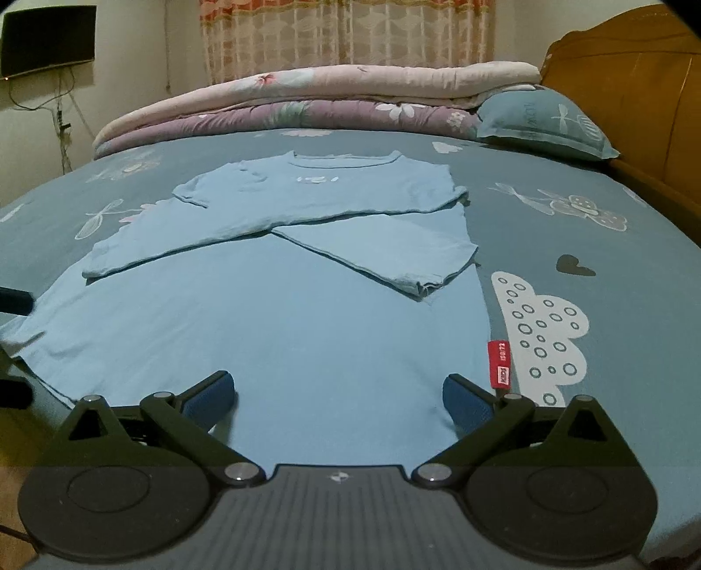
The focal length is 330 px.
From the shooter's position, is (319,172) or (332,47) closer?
(319,172)

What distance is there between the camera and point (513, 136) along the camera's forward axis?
697mm

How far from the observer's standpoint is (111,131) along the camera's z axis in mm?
1107

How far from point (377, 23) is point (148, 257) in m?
2.564

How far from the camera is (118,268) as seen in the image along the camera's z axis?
0.782 ft

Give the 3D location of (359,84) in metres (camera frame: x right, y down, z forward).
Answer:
(0.060, -0.674, 0.851)

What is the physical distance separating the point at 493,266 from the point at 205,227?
0.262 m

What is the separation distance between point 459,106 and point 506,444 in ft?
3.467

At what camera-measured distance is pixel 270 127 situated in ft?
3.164

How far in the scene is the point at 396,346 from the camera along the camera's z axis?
0.169m

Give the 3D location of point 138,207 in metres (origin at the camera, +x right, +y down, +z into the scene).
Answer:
(-0.282, -0.132, 0.380)

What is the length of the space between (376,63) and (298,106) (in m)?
1.612

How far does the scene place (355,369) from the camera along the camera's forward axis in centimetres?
15.6

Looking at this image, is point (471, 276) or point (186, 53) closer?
point (471, 276)

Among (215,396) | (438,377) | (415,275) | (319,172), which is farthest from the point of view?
(319,172)

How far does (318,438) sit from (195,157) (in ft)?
2.362

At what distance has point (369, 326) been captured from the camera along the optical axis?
18.1 cm

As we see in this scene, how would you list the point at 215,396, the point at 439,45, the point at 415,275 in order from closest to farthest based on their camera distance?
1. the point at 215,396
2. the point at 415,275
3. the point at 439,45

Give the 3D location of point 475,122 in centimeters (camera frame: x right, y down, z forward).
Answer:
(40.3, -53.5, 81.0)

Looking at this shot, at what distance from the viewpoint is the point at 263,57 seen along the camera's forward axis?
2.034m

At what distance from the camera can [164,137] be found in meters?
1.039

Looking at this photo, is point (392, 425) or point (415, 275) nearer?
point (392, 425)

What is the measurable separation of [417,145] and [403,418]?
688 millimetres
